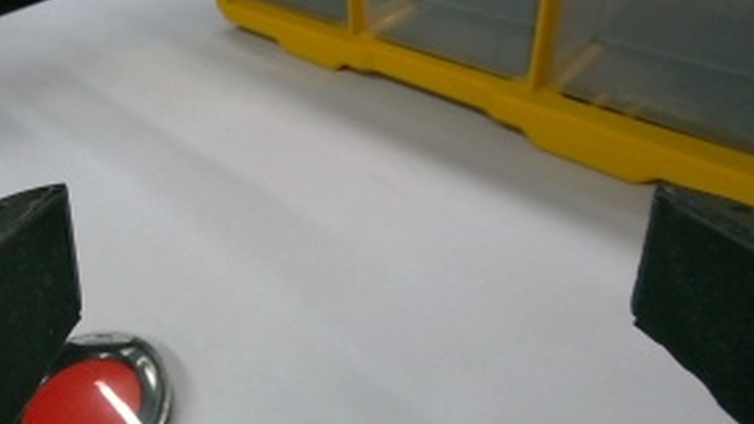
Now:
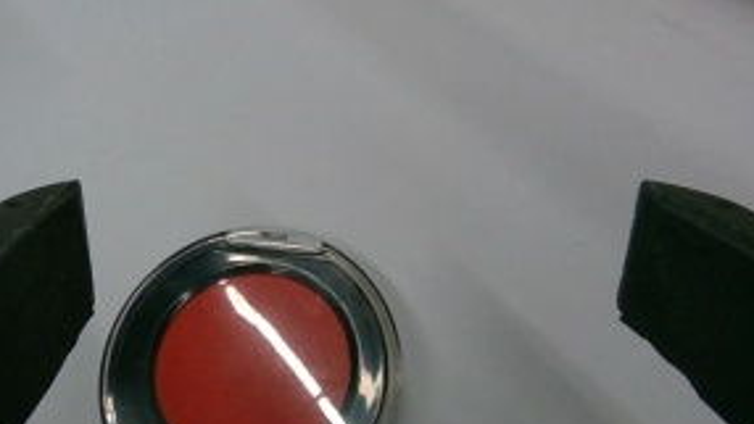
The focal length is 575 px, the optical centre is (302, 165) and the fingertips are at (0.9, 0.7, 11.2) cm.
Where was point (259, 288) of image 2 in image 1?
[90, 369]
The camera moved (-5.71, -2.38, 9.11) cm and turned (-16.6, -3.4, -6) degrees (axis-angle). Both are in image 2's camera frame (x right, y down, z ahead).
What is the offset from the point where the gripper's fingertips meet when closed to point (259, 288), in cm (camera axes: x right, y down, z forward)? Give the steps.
Match in image 1: (90, 369)
Lens distortion: small
Without the rotation = (90, 369) rotated by (16.6, 3.4, 6) degrees = (128, 173)
Disparity in x = 128 - 259 = -131 px
Pixels from centre = 128 - 302 = -174 px
Depth = (focal length * move right - pixels from centre * move ahead) / disparity = (575 * (-5.71) - (-174) * 9.11) / (-131) = (-3283.25 - (-1585.14)) / (-131) = -1698.11 / (-131) = 13.0 cm
Right of the camera = (x - centre x) * depth / focal length = (259 - 302) * 13.0 / 575 = -1.0 cm
Down from the camera = (y - centre y) * depth / focal length = (288 - 165) * 13.0 / 575 = 2.8 cm
Offset = (right, down, depth) - fingertips = (-1.0, 2.8, 13.0) - (0.9, 0.7, 11.2) = (-1.9, 2.1, 1.8) cm
Is that point where the fingertips would close? no
